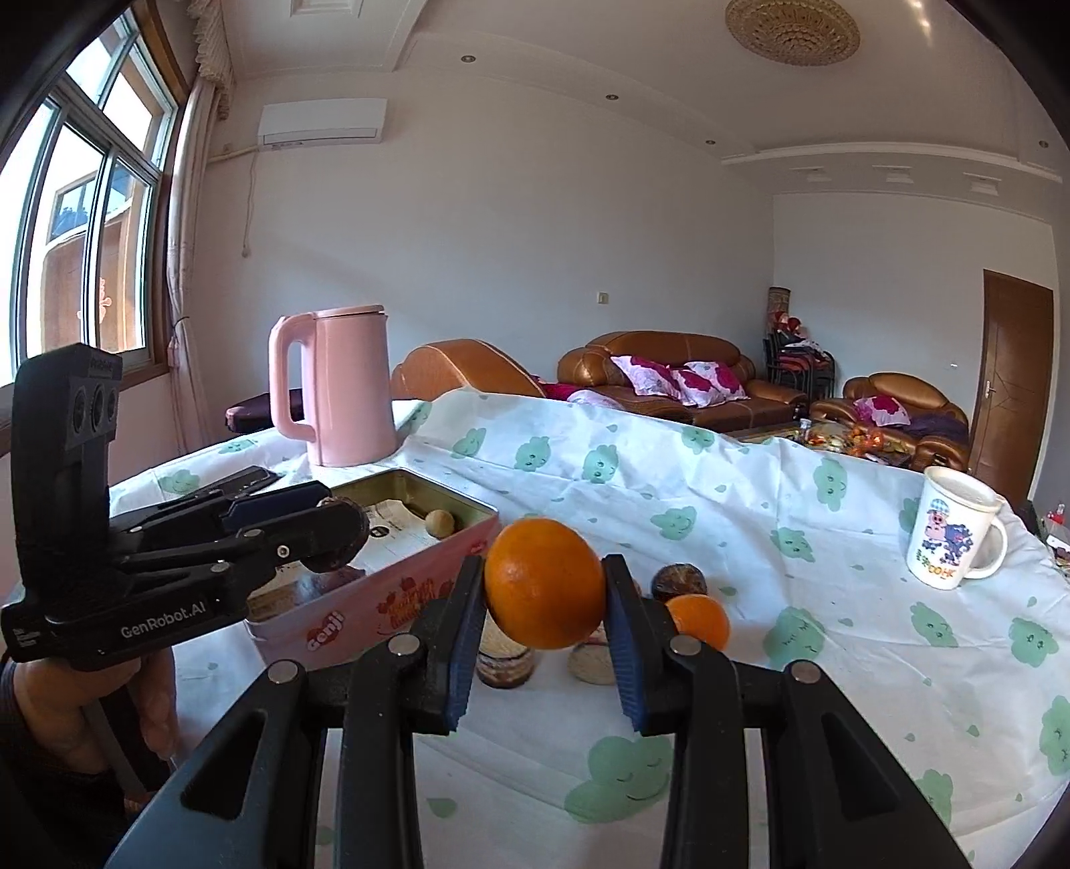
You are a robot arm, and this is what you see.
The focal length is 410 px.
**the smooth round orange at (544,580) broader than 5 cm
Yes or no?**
No.

